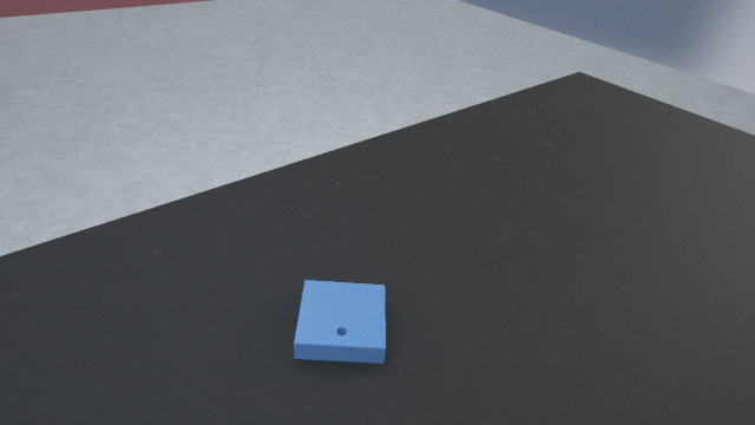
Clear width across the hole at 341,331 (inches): 0.3 inches
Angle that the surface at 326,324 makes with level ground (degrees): 0°
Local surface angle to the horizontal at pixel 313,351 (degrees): 89°
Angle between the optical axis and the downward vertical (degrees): 53°
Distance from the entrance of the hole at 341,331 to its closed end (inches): 0.2 inches
